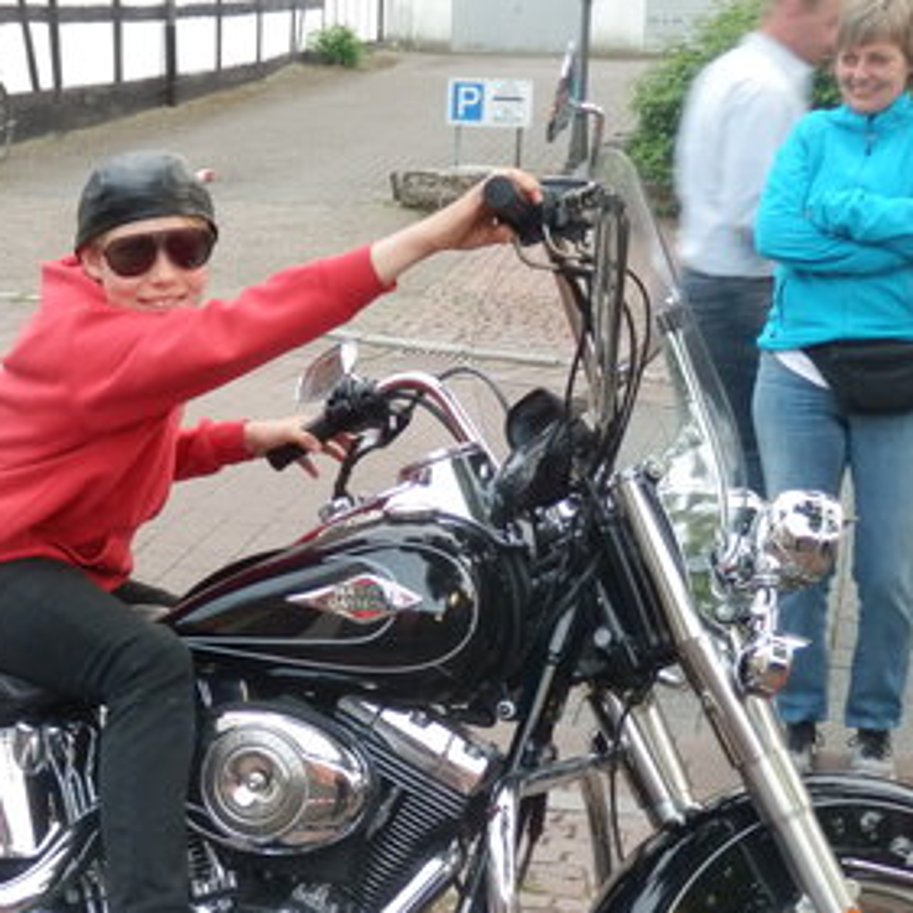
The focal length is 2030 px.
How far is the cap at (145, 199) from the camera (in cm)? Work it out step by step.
Opposite edges: (76, 211), (210, 193)
True span ≈ 16.7 cm
Span in pixels = √((210 − 76)² + (211 − 193)²) = 135 px
Depth = focal length × true span ÷ span in pixels = 2030 × 16.7 ÷ 135 = 251.1 cm
